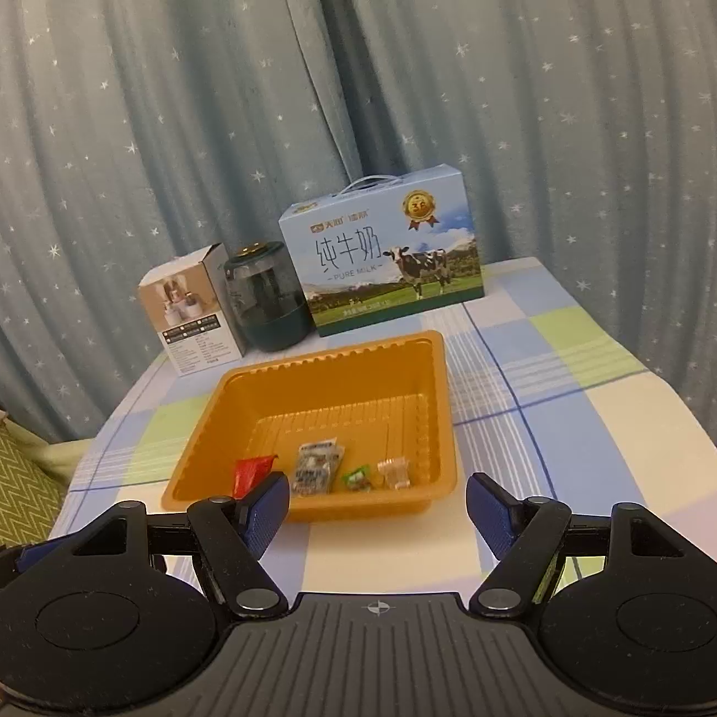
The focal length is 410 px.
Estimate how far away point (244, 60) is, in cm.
59.1
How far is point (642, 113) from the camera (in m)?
0.626
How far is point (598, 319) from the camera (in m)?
0.869
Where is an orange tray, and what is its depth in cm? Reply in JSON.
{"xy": [324, 381], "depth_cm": 47.7}
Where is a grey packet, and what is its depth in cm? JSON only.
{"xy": [315, 468], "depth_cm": 39.1}
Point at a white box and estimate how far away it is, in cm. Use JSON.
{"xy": [188, 315], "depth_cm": 62.9}
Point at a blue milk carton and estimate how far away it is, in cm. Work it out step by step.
Location: (383, 266)
Endpoints: (295, 268), (473, 224)
Apparent size = √((473 − 295)² + (268 − 224)²) = 183 px
Real size ≈ 27.4 cm
Depth = focal length × real size / apparent size = 410 × 27.4 / 183 = 61.4 cm
